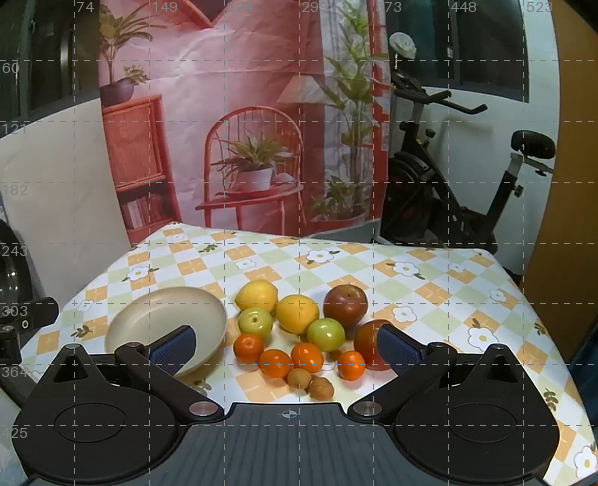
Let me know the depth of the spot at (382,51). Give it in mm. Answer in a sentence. The distance from the camera to the spot at (382,51) is 994 millimetres.
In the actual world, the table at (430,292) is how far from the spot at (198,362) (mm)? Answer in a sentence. As the crow flies, the table at (430,292) to the spot at (198,362) is 399 millimetres.
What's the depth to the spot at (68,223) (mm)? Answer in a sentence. Seen from the camera, the spot at (68,223) lies at a depth of 995 millimetres.
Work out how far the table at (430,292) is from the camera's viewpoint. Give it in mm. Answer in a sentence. The distance between the lens and the table at (430,292) is 456 millimetres.
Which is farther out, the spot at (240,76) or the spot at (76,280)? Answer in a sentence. Comparing the spot at (240,76) with the spot at (76,280), the object at greater depth is the spot at (76,280).
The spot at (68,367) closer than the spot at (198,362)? yes
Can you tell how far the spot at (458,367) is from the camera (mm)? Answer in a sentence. The depth of the spot at (458,367) is 74 millimetres.
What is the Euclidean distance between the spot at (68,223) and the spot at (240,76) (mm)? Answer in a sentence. A straight line from the spot at (68,223) to the spot at (240,76) would be 986 millimetres long.
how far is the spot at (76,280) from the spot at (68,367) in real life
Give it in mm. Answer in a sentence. The 3D distance between the spot at (68,367) and the spot at (76,280) comes to 1442 millimetres.
